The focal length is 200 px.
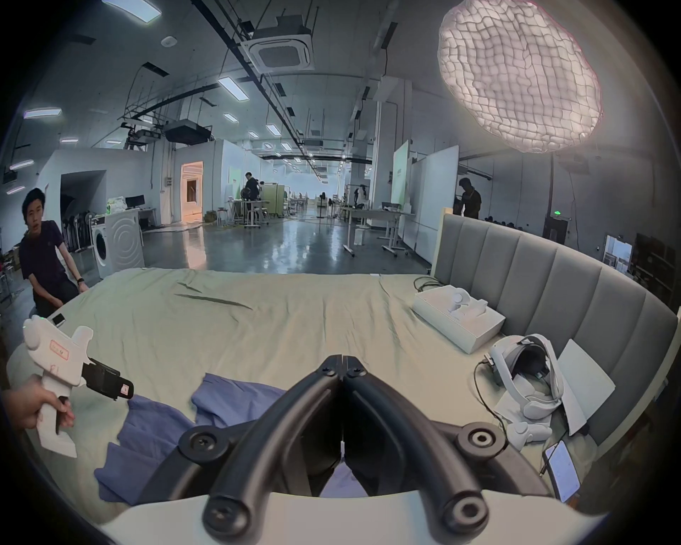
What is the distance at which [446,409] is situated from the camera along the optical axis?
322 mm

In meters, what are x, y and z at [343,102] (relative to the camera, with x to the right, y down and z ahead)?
(0.096, -5.755, 5.265)

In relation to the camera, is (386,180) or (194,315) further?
(386,180)

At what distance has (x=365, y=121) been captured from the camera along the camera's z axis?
563.8 cm

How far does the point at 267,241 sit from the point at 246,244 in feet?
1.461

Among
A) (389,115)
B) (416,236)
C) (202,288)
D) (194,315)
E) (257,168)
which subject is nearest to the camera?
(194,315)

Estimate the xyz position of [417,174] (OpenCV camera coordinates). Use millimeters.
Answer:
(1469, -1871, 3377)

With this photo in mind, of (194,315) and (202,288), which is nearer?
(194,315)

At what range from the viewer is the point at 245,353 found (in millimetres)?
444

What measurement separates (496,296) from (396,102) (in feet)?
21.648

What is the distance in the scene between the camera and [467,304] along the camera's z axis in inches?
21.98

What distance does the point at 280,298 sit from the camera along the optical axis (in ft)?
2.396

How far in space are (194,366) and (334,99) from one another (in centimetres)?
766.2

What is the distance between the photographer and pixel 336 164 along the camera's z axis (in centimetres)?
634.5

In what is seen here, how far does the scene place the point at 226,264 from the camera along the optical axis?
2510 millimetres

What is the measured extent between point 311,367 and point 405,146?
13.743 feet

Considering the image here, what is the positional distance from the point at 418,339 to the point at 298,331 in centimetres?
35.1

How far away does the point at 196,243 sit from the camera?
347.7 cm

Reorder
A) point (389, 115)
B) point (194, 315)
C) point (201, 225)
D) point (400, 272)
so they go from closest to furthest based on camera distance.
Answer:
1. point (194, 315)
2. point (400, 272)
3. point (389, 115)
4. point (201, 225)

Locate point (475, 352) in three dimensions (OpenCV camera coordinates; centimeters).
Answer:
(39.9, 23.4, 48.3)

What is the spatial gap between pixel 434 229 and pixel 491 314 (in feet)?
8.413

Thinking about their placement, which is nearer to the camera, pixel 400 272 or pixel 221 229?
pixel 400 272

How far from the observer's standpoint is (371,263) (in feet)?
9.549
